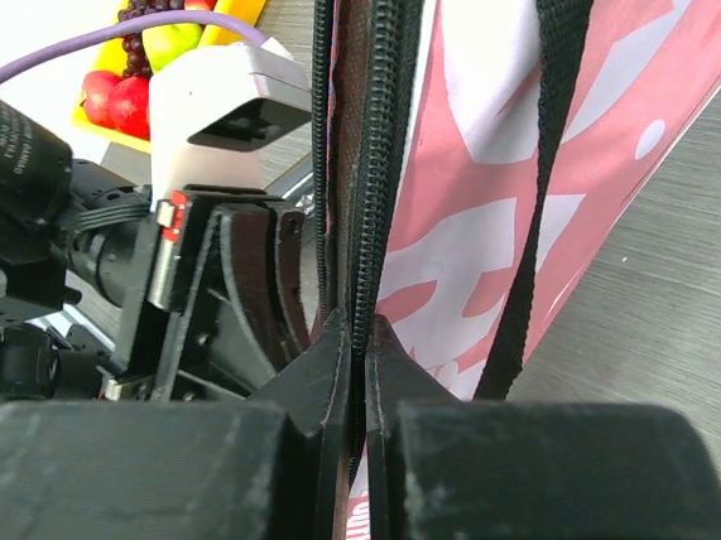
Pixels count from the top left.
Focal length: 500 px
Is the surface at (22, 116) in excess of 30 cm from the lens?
no

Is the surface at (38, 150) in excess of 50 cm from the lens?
no

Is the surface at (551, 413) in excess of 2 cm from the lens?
yes

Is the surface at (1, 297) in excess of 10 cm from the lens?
yes

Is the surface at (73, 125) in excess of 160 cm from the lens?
no

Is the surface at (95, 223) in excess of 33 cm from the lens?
no

